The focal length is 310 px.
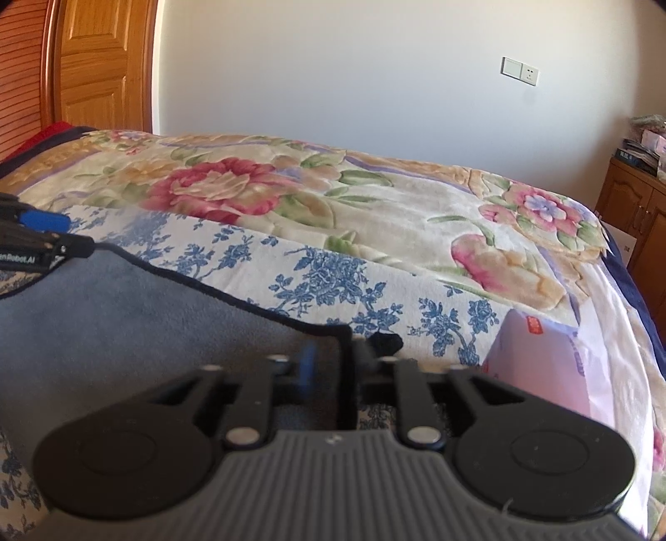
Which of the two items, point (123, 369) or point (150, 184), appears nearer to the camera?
point (123, 369)

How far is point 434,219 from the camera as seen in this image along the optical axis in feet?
1.46

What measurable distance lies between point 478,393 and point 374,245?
0.29 metres

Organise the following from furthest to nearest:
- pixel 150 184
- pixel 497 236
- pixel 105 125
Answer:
pixel 105 125 > pixel 150 184 > pixel 497 236

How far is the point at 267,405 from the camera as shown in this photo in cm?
6.6

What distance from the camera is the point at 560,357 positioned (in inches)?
4.89

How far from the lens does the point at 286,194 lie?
476 millimetres

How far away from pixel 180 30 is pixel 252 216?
1728 mm

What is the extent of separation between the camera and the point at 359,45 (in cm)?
110.9

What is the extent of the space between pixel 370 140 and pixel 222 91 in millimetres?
856

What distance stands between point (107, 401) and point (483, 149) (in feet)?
4.91

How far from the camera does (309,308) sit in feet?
0.78

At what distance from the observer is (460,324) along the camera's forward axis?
0.24 meters

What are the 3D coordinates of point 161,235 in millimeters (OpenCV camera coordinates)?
(-191, -41, 300)

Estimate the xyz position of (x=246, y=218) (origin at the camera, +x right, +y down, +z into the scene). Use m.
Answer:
(-0.108, -0.066, 0.362)

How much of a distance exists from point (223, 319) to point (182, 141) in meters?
0.71

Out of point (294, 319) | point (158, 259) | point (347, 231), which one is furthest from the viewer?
point (347, 231)

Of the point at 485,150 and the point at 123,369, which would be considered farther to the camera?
the point at 485,150

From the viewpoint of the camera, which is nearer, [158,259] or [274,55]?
[158,259]

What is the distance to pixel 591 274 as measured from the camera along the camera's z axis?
1.239 ft

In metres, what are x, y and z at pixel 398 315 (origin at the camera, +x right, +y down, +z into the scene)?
(0.050, 0.034, 0.241)

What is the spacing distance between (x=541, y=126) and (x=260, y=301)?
4.814ft

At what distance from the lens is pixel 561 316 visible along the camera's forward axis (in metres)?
0.28
